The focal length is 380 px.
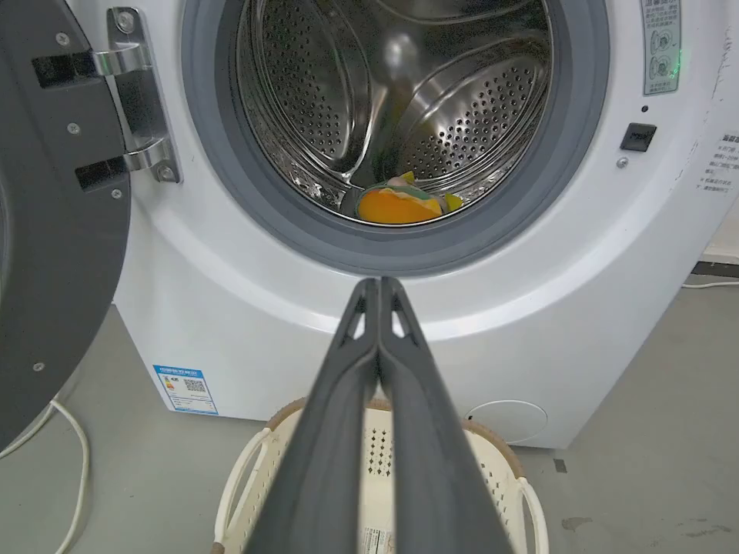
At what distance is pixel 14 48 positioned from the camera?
0.222 metres

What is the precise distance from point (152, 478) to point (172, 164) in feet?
1.497

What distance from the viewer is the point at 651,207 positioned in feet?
1.018

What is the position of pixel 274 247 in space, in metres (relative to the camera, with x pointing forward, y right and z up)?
(0.402, -0.102, 0.031)

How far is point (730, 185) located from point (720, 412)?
0.581 metres

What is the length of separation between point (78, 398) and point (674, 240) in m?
0.863

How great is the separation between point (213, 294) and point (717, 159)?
489mm

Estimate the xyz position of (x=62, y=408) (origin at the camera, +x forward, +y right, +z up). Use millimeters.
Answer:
(612, -497, -214)

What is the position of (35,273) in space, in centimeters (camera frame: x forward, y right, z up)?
(28.1, -24.9, 0.2)

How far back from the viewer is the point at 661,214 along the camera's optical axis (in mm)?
307

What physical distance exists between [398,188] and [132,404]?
56.0 centimetres

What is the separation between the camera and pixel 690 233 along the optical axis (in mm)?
314

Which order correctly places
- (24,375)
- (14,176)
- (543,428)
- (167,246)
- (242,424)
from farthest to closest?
(242,424), (543,428), (167,246), (24,375), (14,176)

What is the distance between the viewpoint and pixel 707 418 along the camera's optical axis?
624 millimetres

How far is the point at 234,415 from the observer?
578mm

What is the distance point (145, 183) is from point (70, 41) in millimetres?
134

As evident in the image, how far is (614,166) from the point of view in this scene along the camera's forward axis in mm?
308

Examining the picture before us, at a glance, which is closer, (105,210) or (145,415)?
(105,210)

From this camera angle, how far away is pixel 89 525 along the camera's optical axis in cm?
49.3

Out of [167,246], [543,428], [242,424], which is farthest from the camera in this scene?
[242,424]

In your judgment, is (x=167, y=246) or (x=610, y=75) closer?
(x=610, y=75)

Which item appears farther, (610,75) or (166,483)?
(166,483)

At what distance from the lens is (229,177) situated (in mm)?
354
